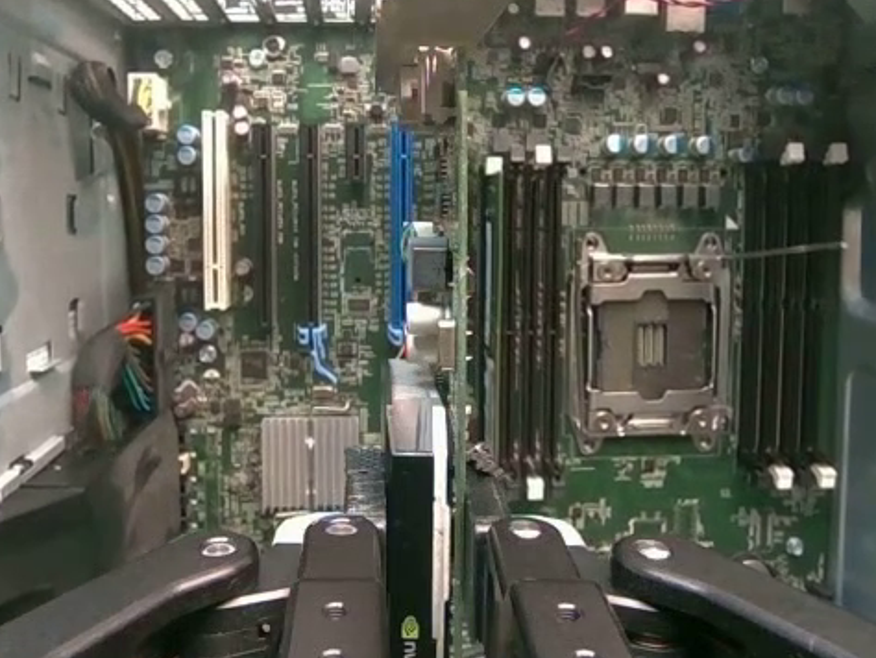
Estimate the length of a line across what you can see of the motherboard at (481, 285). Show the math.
True span ~ 30.6 cm
Edge pixels: (174, 285), (836, 285)
Apparent span = 836 - 174 = 662 px
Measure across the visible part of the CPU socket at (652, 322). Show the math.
True span ~ 8.3 cm
Edge pixels: (652, 255), (652, 435)
Apparent span = 435 - 255 = 180 px
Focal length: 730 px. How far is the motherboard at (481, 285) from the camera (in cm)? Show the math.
Depth = focal length * true span / apparent span = 730 * 30.6 / 662 = 33.7 cm
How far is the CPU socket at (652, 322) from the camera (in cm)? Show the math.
Depth = focal length * true span / apparent span = 730 * 8.3 / 180 = 33.7 cm
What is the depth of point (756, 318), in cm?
33.8
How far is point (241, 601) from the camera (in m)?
0.094
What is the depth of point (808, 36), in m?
0.332
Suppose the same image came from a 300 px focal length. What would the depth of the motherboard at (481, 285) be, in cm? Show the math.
Depth = focal length * true span / apparent span = 300 * 30.6 / 662 = 13.9 cm
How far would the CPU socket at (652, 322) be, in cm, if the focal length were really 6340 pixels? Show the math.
Depth = focal length * true span / apparent span = 6340 * 8.3 / 180 = 292.3 cm
